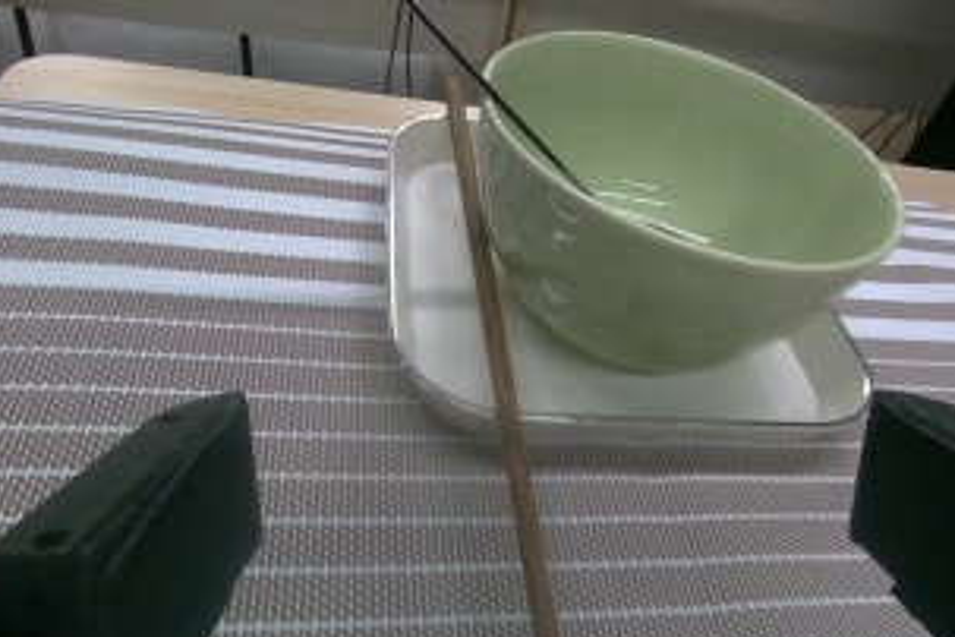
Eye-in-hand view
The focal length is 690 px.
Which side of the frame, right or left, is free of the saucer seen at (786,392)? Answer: left
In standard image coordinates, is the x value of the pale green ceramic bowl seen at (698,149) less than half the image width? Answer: no
